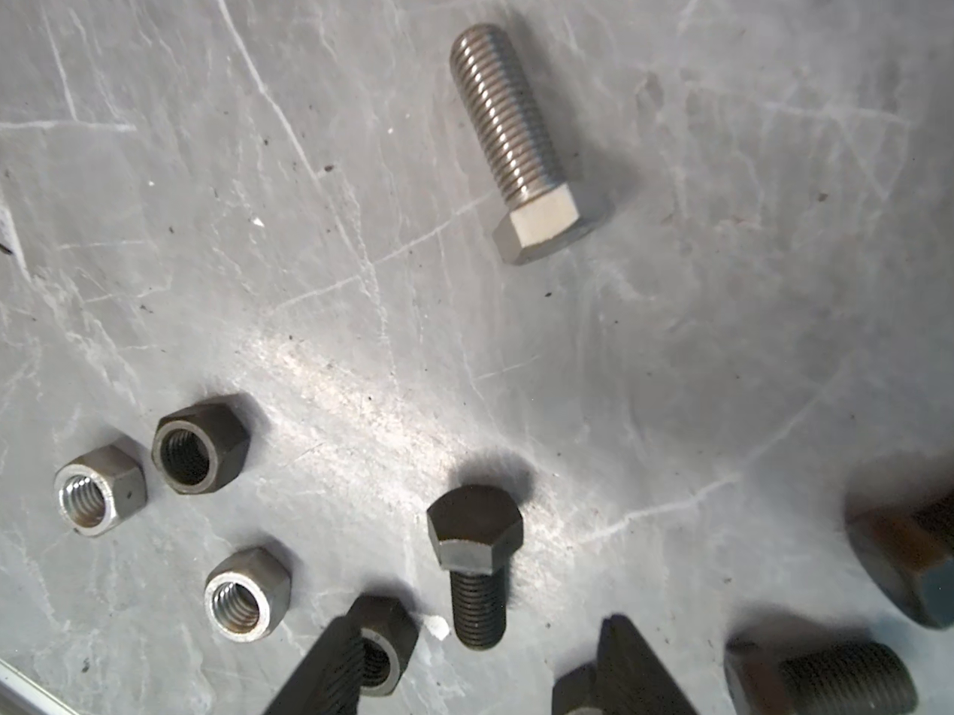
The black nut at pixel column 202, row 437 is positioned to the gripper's left.
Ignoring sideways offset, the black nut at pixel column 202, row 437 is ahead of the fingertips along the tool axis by 6.2 centimetres.
